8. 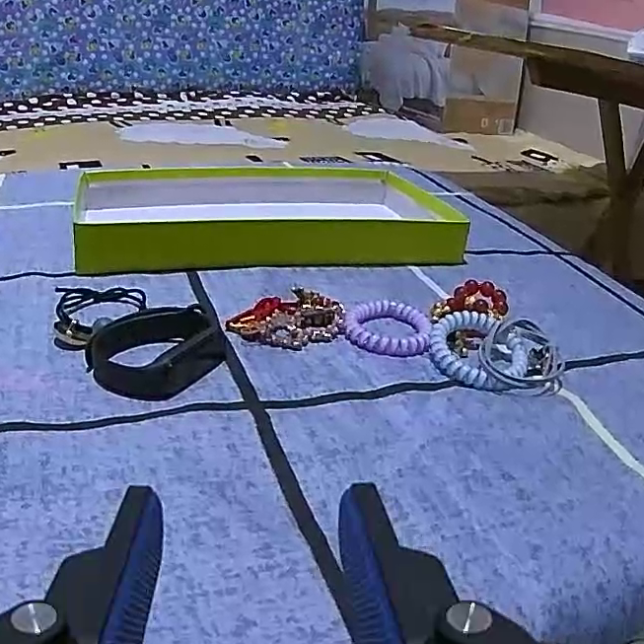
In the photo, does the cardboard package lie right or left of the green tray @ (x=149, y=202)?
right

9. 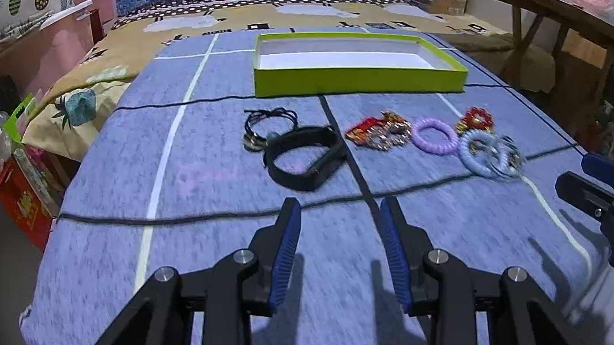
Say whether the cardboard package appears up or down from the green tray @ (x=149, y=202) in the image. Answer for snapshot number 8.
up

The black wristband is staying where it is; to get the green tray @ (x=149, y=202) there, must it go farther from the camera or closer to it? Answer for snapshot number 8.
closer

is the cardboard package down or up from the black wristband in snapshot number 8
up

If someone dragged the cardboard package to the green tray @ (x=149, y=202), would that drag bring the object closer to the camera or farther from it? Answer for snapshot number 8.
closer

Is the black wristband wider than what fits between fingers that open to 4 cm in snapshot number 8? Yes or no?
yes

